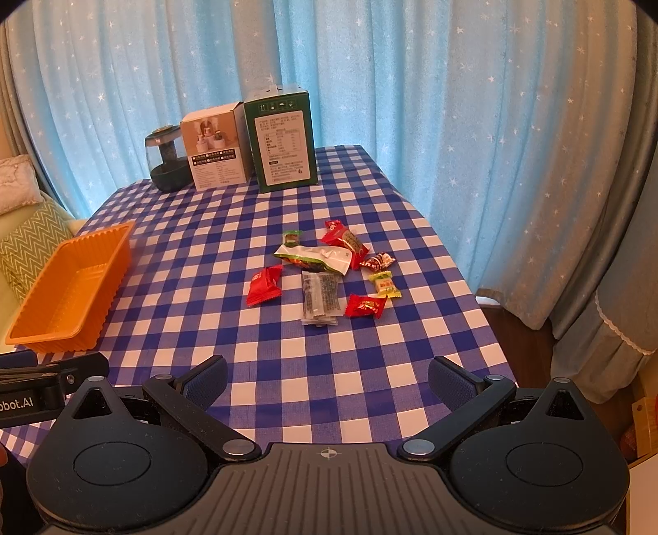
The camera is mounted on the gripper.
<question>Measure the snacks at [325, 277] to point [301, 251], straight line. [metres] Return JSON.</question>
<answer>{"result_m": 0.064}</answer>
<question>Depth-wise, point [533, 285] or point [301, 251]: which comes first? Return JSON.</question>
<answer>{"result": "point [301, 251]"}</answer>
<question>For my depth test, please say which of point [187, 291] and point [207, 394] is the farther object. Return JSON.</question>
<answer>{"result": "point [187, 291]"}</answer>
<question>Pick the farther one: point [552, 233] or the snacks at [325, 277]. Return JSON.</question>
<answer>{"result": "point [552, 233]"}</answer>
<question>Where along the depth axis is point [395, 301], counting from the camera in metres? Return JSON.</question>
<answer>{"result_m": 0.388}</answer>
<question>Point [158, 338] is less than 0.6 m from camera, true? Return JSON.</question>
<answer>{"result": true}</answer>
